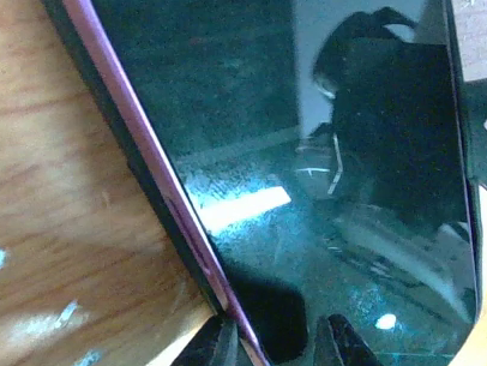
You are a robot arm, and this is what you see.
In gripper coordinates, the offset from the fingertips to the phone located at (x=257, y=33) is 0.4 cm to the left, 5.9 cm up and 1.1 cm forward.
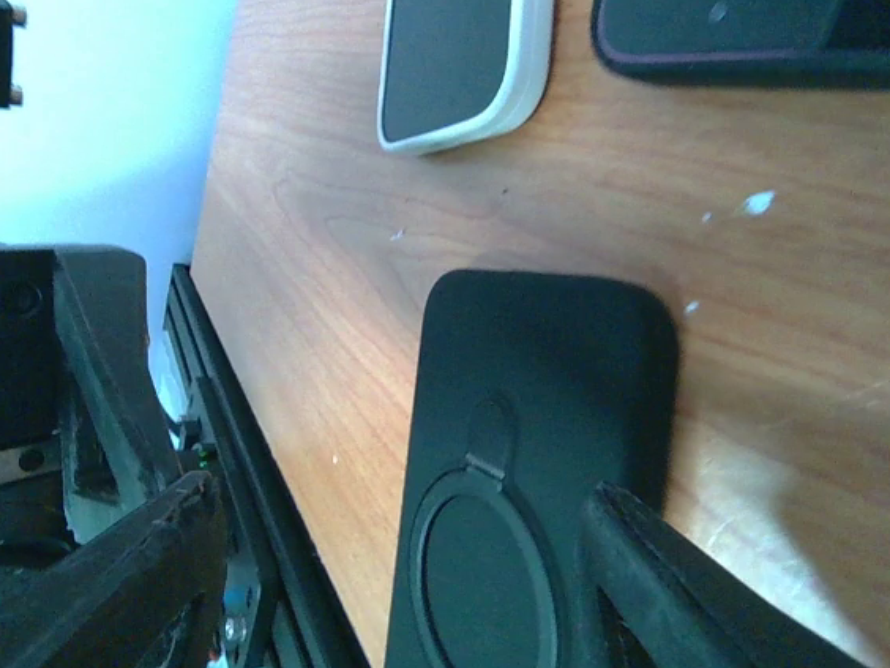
In gripper coordinates, the offset from the fingertips to the black case located at (x=748, y=0) is 5.3 cm to the right, 6.9 cm up and 3.7 cm forward.
